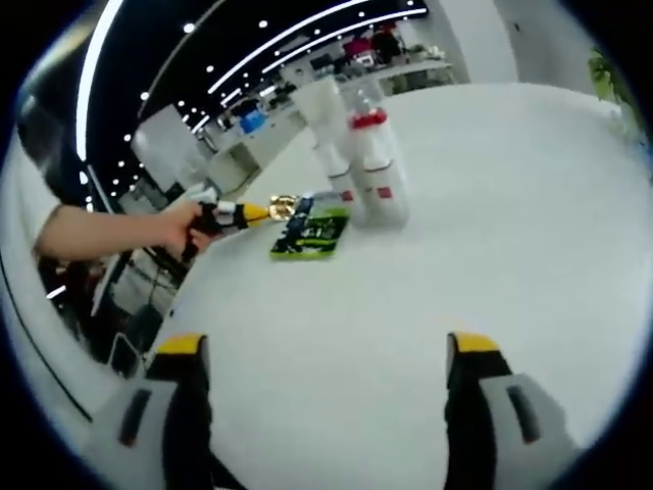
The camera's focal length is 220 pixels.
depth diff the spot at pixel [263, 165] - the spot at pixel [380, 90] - 1.11 meters
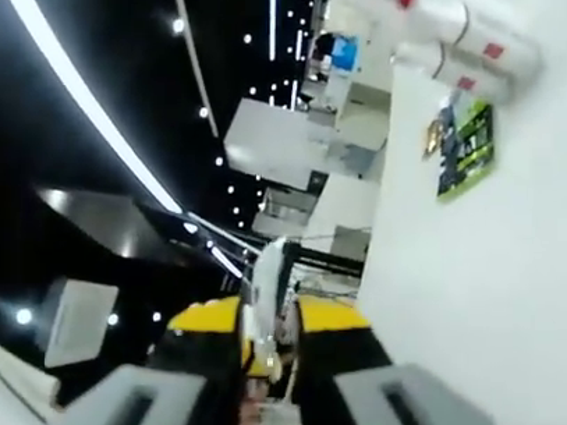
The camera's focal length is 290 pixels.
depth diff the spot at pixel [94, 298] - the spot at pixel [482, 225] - 2.14 meters
